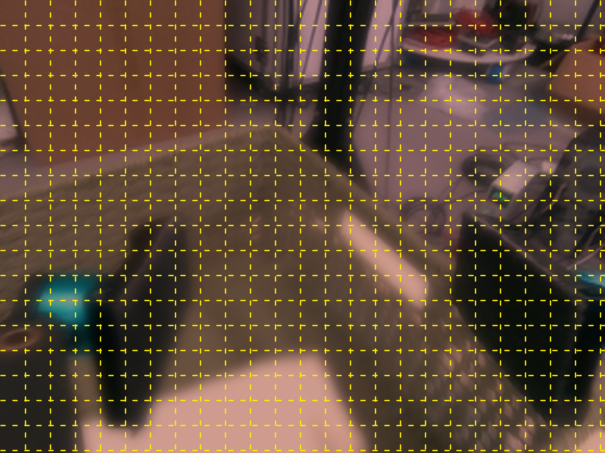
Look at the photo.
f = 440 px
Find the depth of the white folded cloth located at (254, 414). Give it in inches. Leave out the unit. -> 10.0
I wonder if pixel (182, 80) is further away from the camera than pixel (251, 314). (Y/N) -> Y.
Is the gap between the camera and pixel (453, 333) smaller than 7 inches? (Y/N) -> N.
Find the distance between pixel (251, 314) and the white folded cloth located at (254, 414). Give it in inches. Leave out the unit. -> 3.5
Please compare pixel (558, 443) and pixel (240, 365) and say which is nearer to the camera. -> pixel (558, 443)
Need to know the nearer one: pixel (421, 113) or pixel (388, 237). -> pixel (388, 237)
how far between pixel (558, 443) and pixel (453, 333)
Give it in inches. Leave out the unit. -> 3.0
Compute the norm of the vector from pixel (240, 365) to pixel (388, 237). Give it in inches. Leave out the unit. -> 5.4
